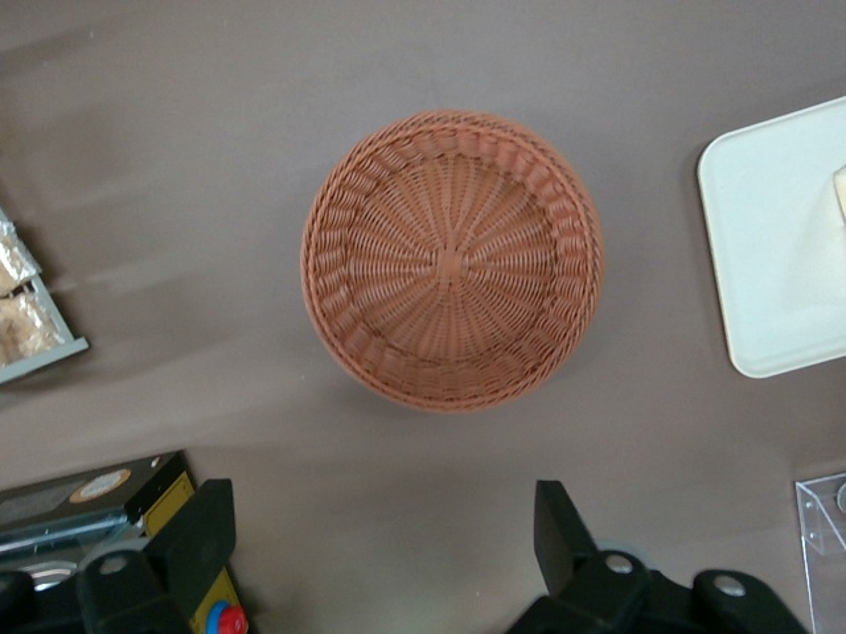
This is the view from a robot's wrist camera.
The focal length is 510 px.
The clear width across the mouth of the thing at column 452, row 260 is 27.3 cm.
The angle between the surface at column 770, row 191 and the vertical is 90°.
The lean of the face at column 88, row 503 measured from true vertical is 0°.
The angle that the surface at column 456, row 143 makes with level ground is 63°.
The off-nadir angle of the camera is 13°.
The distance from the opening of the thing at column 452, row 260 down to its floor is 4.7 cm.
